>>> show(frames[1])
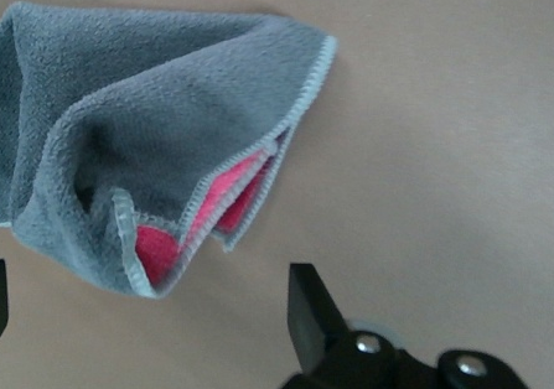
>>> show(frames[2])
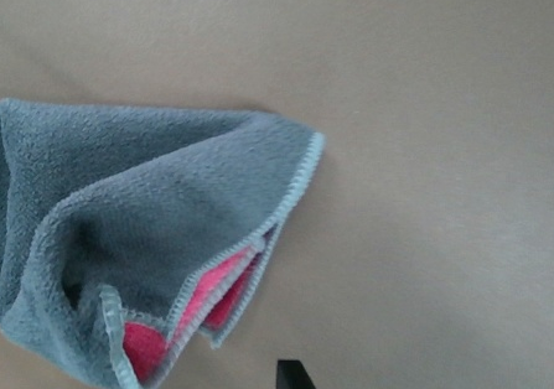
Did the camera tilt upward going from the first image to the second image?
yes
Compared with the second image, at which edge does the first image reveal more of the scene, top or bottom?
bottom
